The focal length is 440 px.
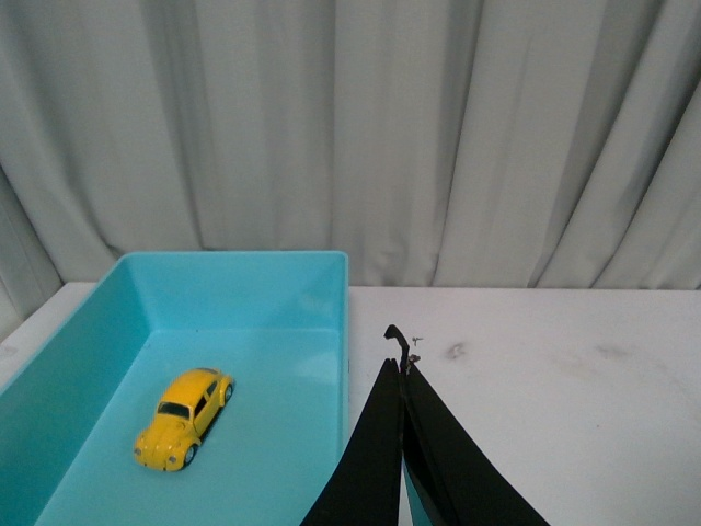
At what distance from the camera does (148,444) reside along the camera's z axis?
0.35 meters

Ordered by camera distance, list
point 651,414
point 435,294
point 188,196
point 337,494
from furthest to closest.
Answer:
point 435,294
point 188,196
point 651,414
point 337,494

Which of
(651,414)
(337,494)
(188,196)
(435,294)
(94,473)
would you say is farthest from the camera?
(435,294)

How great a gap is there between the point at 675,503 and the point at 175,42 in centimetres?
59.4

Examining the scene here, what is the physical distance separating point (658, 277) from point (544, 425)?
322 mm

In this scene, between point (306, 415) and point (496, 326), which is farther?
point (496, 326)

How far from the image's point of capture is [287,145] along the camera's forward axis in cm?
47.3

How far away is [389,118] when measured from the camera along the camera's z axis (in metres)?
0.45

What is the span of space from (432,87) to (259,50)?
6.77 inches

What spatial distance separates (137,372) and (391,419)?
1.488ft

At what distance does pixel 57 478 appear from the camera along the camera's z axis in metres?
0.35

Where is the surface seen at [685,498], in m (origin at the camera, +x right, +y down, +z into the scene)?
(0.268, 0.183, 0.347)

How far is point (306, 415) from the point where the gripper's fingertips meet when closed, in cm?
33.4

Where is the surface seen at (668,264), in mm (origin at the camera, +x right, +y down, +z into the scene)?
(417, -6, 566)

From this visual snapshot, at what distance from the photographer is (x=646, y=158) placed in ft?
1.59

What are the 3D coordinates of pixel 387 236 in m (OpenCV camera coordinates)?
(0.046, -0.041, 0.541)

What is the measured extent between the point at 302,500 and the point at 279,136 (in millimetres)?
349

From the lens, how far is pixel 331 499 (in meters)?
0.06

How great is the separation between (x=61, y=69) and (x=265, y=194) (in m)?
0.23

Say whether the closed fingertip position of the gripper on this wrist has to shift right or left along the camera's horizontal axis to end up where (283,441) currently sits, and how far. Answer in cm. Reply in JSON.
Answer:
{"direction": "left", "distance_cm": 6.8}

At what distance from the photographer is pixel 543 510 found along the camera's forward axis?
0.34 metres

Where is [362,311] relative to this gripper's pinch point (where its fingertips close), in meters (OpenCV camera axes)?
(0.006, 0.032, 0.448)

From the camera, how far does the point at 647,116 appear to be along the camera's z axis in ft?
1.46

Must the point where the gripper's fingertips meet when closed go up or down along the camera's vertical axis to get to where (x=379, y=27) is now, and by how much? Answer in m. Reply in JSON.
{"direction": "up", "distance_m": 0.243}

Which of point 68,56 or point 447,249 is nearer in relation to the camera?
point 68,56

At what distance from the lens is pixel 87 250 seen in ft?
1.86

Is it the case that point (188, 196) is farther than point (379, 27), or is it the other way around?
point (188, 196)
